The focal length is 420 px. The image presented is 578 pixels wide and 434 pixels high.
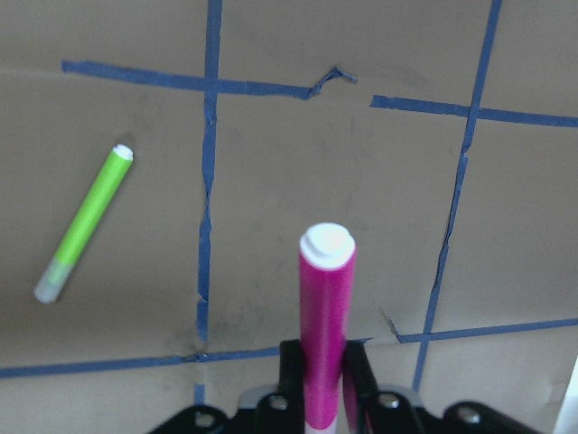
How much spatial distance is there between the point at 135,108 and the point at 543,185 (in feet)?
1.298

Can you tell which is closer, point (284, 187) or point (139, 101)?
point (139, 101)

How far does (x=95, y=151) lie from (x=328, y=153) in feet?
0.600

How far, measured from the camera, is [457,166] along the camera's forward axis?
39.6 cm

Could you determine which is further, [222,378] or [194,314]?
[222,378]

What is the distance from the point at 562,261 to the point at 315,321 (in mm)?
456

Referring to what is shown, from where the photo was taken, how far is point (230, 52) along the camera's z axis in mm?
312

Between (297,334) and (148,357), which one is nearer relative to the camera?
(148,357)

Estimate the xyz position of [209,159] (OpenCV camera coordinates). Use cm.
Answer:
(-6.7, -4.3, 33.2)

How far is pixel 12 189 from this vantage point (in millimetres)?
300

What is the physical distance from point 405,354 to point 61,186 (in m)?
0.365

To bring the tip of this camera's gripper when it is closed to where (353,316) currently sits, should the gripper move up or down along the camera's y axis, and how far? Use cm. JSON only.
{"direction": "down", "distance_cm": 4.1}

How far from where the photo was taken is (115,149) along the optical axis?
0.304 meters

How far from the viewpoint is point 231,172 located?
13.37 inches

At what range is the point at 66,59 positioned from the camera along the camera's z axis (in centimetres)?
28.5

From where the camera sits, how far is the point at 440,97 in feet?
1.212

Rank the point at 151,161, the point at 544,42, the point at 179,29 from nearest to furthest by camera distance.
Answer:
the point at 179,29 < the point at 151,161 < the point at 544,42

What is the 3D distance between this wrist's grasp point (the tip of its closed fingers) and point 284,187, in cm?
21.4

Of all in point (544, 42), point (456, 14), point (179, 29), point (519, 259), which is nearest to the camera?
point (179, 29)

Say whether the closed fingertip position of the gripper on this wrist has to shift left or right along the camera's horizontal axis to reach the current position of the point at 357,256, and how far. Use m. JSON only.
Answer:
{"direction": "right", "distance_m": 0.049}

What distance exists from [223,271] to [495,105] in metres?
0.291

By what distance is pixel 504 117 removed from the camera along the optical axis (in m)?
0.393

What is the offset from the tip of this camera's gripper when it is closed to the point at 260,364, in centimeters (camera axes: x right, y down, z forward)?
(-4.3, 8.5, 24.3)

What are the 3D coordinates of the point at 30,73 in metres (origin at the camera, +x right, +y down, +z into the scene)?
(-0.179, -0.096, 0.282)

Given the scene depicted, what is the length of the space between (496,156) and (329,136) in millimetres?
174

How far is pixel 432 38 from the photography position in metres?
0.351

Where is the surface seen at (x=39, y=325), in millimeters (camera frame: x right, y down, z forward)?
(-205, 90, 334)
